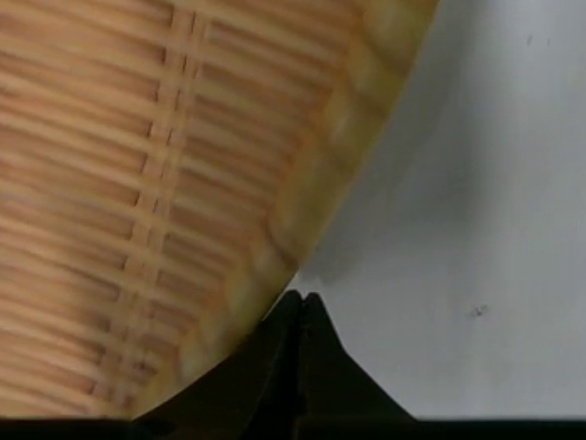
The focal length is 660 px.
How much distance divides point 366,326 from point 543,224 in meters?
0.048

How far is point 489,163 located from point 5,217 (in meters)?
0.097

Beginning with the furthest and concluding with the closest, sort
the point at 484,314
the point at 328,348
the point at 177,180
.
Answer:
the point at 484,314 → the point at 177,180 → the point at 328,348

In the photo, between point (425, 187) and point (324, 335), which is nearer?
point (324, 335)

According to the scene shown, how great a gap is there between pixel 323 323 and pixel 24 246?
6.3 cm

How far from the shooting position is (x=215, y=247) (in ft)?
0.431

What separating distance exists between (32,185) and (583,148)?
4.26 inches

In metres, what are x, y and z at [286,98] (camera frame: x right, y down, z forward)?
(-0.001, -0.022, 0.120)

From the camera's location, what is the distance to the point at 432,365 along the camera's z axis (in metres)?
0.166

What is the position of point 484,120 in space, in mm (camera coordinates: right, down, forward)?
(37, -19, 126)

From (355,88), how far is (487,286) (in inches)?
2.41

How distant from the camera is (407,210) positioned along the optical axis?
14.0 centimetres

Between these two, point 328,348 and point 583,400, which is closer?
point 328,348

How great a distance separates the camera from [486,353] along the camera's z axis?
16.3cm

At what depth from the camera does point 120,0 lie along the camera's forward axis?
0.114 meters

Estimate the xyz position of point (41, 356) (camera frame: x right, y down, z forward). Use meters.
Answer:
(-0.054, 0.030, 0.145)

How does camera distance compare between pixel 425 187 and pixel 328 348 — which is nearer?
pixel 328 348

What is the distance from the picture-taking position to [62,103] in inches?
4.82

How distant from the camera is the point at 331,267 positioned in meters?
0.150

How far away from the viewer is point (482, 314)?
6.12 inches

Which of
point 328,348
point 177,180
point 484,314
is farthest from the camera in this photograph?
point 484,314

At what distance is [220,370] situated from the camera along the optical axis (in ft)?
0.321

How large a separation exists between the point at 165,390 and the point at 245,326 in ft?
0.086
